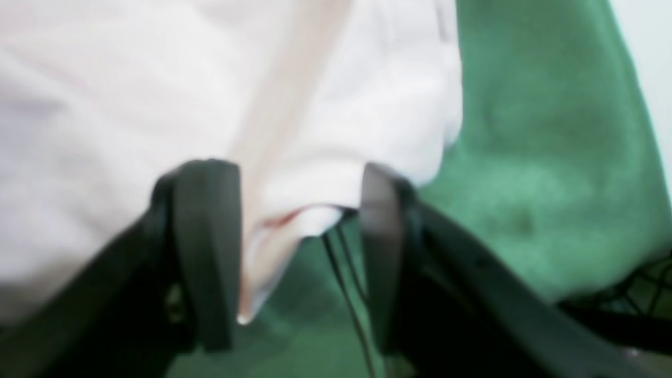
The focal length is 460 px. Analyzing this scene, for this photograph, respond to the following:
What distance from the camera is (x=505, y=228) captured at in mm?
237

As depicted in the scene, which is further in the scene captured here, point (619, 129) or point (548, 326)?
point (619, 129)

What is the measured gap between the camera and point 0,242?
152 millimetres

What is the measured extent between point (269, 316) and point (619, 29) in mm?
241

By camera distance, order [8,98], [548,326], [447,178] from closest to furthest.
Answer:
[548,326], [8,98], [447,178]

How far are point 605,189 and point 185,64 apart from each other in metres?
0.220

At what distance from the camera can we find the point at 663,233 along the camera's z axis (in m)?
0.262

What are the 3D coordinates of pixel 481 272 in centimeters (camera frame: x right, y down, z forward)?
(2.3, 1.4, 7.5)

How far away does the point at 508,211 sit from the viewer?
238 millimetres

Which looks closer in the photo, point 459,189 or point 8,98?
point 8,98

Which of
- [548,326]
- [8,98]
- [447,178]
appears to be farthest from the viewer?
[447,178]

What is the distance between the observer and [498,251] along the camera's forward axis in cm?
23.4

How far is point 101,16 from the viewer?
19.2 cm

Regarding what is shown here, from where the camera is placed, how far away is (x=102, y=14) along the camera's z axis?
192 millimetres

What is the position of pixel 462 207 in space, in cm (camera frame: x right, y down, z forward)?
(6.2, 1.0, 23.3)

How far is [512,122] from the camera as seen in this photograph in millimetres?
244

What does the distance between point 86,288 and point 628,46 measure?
0.991 ft

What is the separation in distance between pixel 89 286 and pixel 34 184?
112 millimetres

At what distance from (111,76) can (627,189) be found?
26.0 cm

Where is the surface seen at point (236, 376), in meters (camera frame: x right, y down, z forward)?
(-0.044, 0.083, 0.192)

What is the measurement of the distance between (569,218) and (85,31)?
9.68 inches

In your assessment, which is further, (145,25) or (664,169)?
(664,169)

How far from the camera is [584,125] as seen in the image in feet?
0.829
